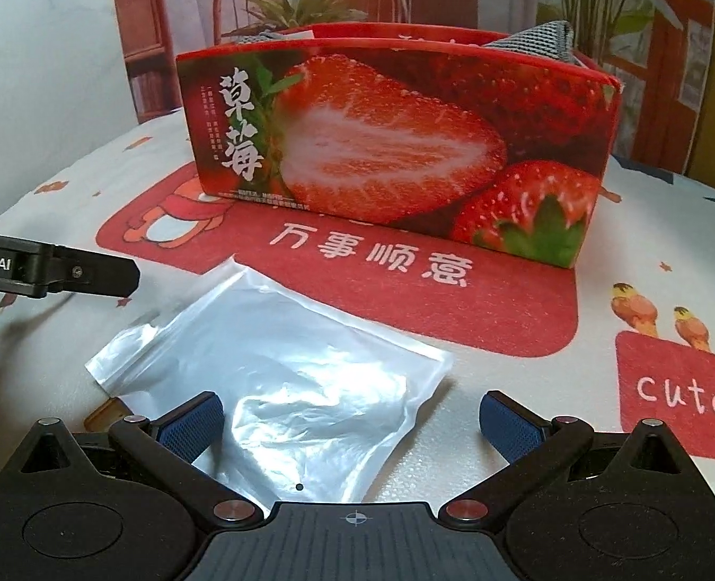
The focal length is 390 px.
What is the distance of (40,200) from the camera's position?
0.377 metres

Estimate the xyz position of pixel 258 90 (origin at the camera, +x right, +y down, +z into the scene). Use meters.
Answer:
(-0.068, -0.138, 0.243)

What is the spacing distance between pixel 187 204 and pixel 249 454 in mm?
252

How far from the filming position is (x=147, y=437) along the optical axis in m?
0.076

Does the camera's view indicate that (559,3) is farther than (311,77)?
Yes

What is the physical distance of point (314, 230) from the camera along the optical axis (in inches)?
10.97

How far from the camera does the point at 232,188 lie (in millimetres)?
312

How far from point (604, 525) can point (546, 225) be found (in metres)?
0.212

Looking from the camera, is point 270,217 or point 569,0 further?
point 569,0

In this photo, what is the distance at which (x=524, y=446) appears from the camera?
102 mm

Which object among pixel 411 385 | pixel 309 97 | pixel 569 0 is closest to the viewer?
pixel 411 385

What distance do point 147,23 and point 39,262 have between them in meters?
0.940

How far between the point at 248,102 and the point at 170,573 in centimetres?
27.9

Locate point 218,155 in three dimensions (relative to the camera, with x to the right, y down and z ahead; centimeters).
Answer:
(-11.2, -11.0, 29.5)

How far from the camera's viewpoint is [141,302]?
21.8cm

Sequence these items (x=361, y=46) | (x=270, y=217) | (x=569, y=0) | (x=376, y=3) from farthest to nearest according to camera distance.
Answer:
(x=376, y=3), (x=569, y=0), (x=270, y=217), (x=361, y=46)

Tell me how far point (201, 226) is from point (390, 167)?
153 millimetres

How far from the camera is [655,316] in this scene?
20.3cm

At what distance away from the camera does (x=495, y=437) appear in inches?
4.82

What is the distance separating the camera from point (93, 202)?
1.141ft

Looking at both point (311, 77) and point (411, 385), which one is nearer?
point (411, 385)

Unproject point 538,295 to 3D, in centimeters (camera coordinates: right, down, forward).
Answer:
(10.9, 0.3, 22.1)

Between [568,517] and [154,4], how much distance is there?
1.046m
